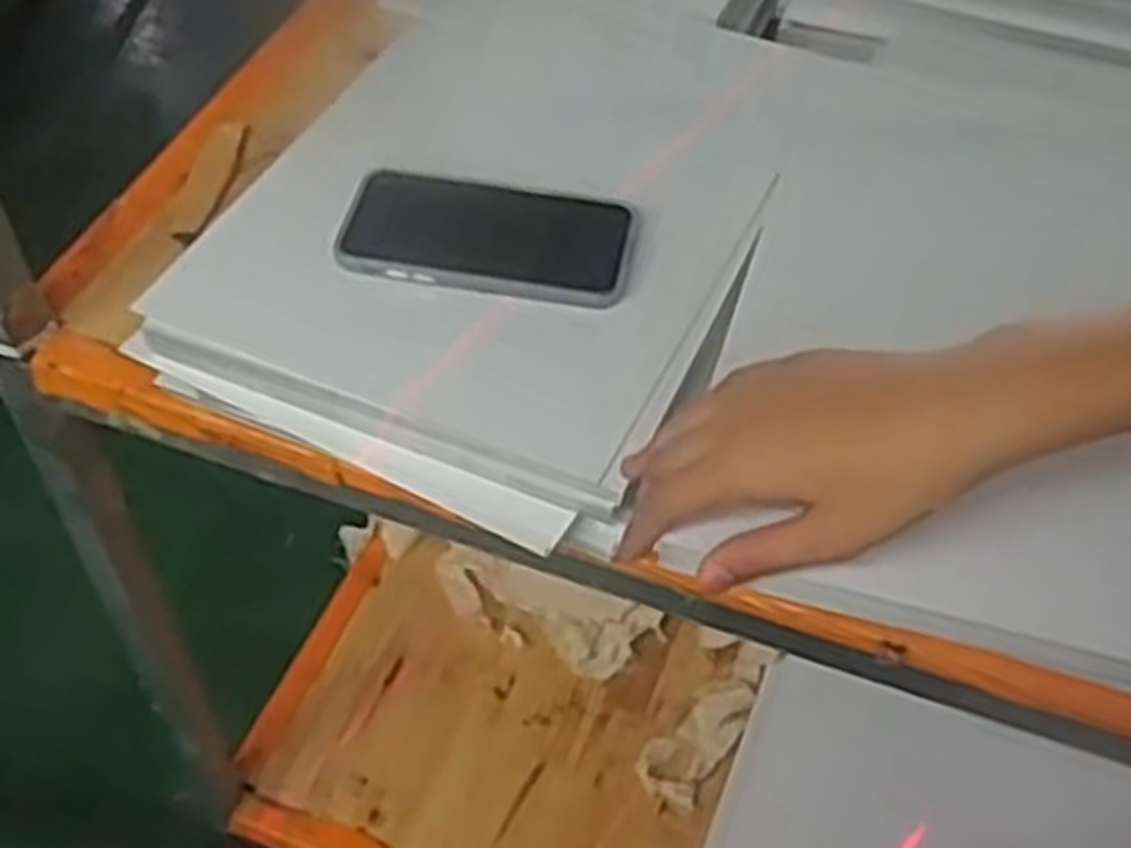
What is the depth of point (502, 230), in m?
0.660
